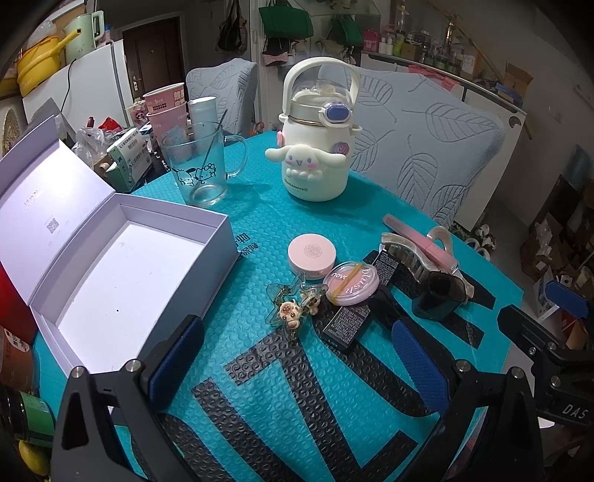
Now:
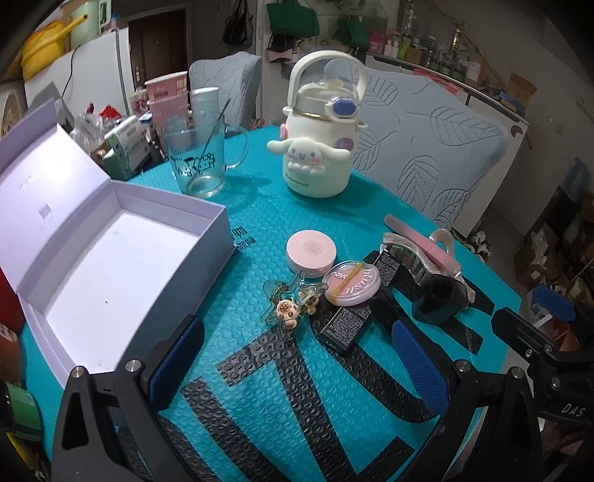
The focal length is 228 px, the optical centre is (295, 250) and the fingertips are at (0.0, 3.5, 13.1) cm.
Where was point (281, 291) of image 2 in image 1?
[284, 293]
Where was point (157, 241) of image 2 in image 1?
[163, 250]
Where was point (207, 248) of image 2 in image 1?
[212, 256]
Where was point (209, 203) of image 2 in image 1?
[212, 213]
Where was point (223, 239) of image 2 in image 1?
[227, 246]
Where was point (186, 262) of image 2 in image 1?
[192, 270]
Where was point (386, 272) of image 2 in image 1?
[385, 271]
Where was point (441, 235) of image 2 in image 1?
[439, 232]
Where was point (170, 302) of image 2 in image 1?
[178, 309]
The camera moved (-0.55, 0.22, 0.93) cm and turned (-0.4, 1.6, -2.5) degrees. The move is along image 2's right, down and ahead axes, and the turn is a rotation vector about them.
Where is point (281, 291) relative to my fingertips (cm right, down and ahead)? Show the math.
Same point in image 1: (284, 293)
Lens distortion: small
Without the rotation = (284, 293) rotated by (0.4, -1.6, 2.5) degrees = (276, 291)
Disparity in x = 276 - 281 = -5 px, too small to triangulate
Depth: about 18.7 cm
Right of the camera = (x - centre x) * depth / focal length = (281 - 295) * 18.7 / 228 = -1.1 cm
Down from the camera = (y - centre y) * depth / focal length = (291 - 250) * 18.7 / 228 = 3.4 cm
Offset = (right, down, depth) - fingertips = (-1.1, 3.4, 18.7) - (0.0, 3.5, 13.1) = (-1.1, -0.1, 5.6) cm
Between the fingers? no
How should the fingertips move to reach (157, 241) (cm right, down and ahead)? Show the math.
Same point in image 1: (163, 250)
Lens distortion: too large to triangulate
Depth: about 24.3 cm
Right of the camera: about -17.1 cm
Down from the camera: about -1.2 cm
Offset = (right, down, depth) - fingertips = (-17.1, -1.2, 24.3) - (0.0, 3.5, 13.1) = (-17.1, -4.7, 11.2) cm
Between the fingers? no
